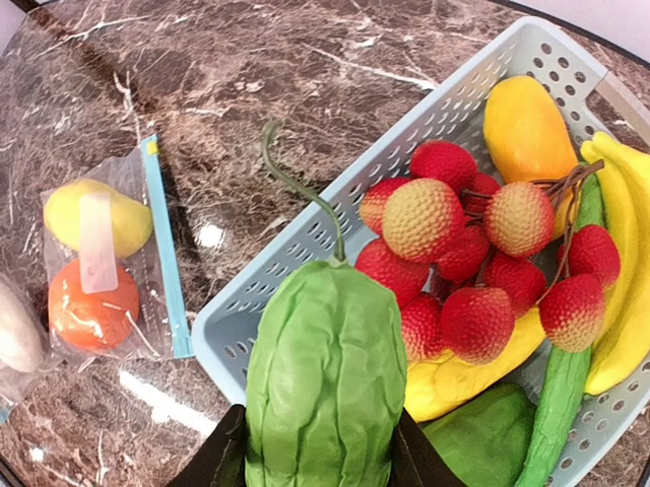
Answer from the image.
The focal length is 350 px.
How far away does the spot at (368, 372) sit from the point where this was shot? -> Somewhere near 7.0 cm.
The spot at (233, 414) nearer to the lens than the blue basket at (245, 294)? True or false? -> true
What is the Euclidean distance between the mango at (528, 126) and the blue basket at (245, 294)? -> Somewhere around 19.9 cm.
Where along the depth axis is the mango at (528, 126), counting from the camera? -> About 18.4 cm from the camera.
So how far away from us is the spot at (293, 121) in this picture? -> Estimated at 27.0 cm.
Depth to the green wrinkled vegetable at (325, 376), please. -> 6.8 cm or so.
